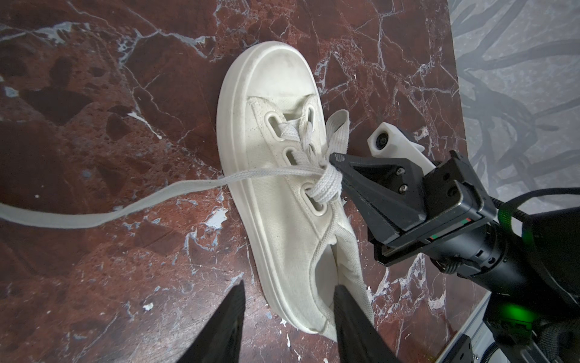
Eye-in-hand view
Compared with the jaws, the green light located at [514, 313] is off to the right.
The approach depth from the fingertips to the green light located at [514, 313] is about 4.5 cm.
